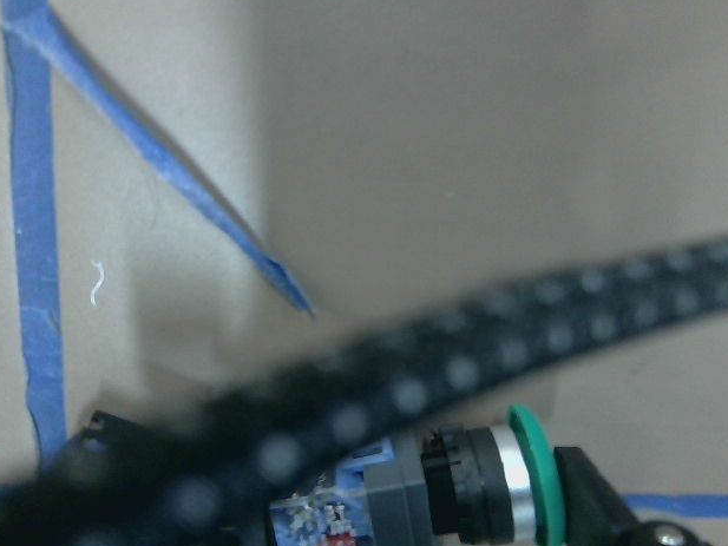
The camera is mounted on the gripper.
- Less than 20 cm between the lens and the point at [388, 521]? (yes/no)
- yes
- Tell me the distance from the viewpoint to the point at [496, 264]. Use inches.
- 6.1 in
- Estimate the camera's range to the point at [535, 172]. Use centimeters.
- 14.8 cm
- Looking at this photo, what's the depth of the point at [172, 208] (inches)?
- 5.6 in
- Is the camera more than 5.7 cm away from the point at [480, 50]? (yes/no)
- yes
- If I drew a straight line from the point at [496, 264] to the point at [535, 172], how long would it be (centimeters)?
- 2.7 cm
